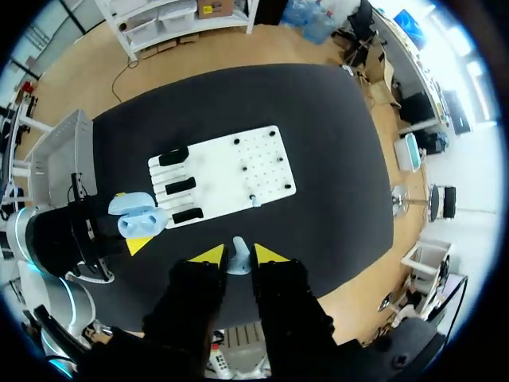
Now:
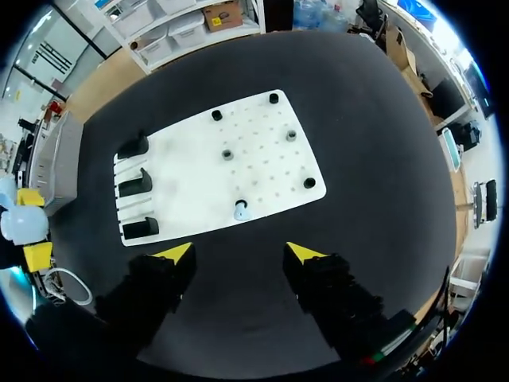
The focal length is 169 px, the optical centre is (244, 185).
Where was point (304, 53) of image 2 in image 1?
[294, 91]
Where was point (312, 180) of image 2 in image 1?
[289, 185]
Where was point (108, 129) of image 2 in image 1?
[131, 133]
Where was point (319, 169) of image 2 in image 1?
[293, 179]
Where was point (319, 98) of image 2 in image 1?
[298, 132]
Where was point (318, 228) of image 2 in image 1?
[291, 210]
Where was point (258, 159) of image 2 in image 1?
[260, 171]
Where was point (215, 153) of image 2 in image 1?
[235, 166]
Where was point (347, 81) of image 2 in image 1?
[319, 118]
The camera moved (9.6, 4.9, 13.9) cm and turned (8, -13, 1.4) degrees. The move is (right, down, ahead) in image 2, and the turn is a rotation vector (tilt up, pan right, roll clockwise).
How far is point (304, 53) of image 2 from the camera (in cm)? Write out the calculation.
Match in image 1: (294, 91)
Lens distortion: too large to triangulate
Depth by eye ≈ 22.5 cm
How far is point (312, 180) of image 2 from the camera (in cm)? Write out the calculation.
Match in image 1: (289, 185)
Lens distortion: small
Without the rotation = (289, 185) rotated by (-8, 13, -1.4) degrees = (335, 208)
Parallax in y = 208 - 180 = 28 px
Pixels from centre = 208 - 185 = 23 px
Depth = (focal length × move down - pixels from centre × move ahead) / parallax = (169 × 4.9 - 23 × 13.9) / 28 = (828.1 - 319.7) / 28 = 508.4 / 28 = 18.2 cm
